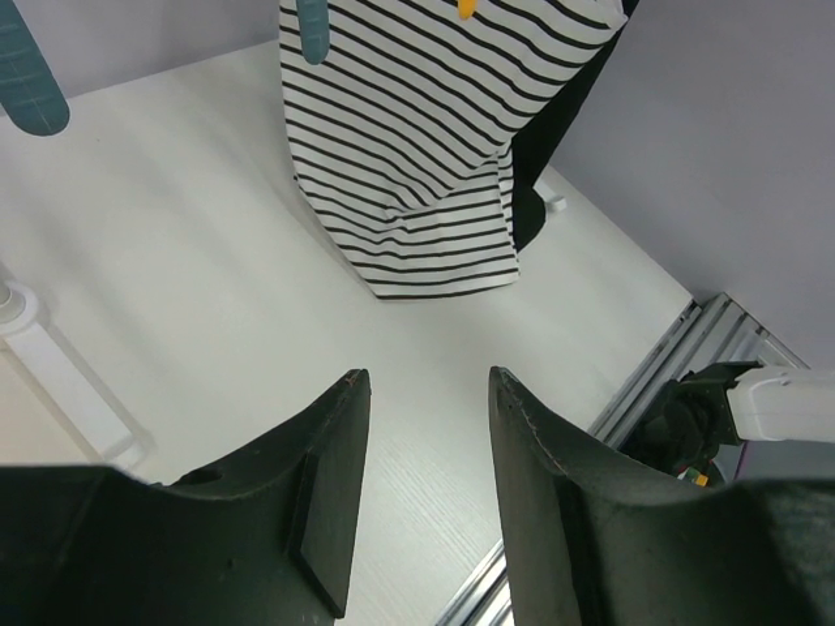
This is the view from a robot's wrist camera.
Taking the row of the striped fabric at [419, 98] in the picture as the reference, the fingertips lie below it.
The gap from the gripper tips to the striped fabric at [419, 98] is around 42.7cm.
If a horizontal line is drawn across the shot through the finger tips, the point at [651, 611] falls below it.
